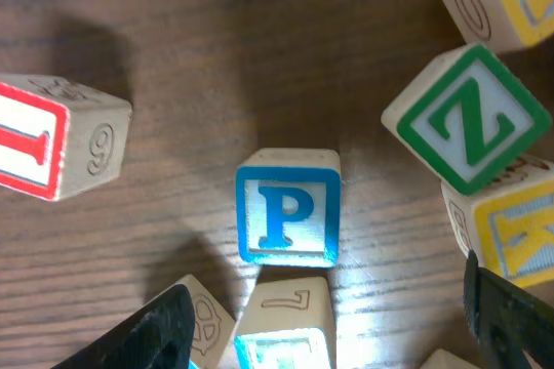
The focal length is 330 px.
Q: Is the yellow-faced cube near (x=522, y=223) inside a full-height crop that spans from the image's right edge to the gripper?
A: yes
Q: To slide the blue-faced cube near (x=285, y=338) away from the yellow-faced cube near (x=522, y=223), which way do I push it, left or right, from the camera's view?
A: left
